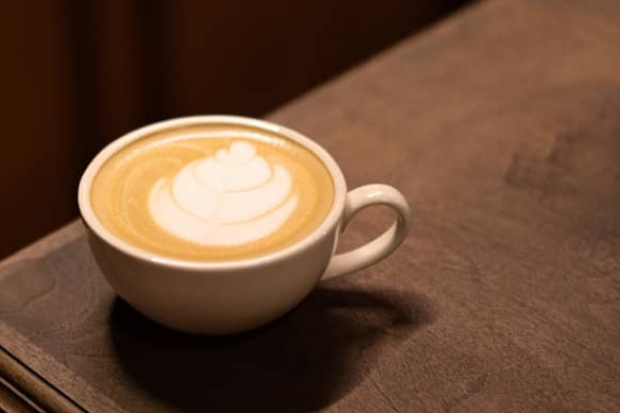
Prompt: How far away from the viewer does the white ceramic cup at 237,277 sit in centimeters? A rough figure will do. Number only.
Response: 83

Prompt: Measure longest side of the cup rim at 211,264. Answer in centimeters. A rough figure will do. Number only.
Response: 10

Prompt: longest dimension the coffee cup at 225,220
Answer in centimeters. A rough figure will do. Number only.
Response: 12

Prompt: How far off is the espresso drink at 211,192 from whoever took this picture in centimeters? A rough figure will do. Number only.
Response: 88

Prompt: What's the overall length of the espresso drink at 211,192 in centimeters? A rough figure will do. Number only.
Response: 9

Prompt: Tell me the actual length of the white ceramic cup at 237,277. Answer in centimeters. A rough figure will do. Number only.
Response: 11

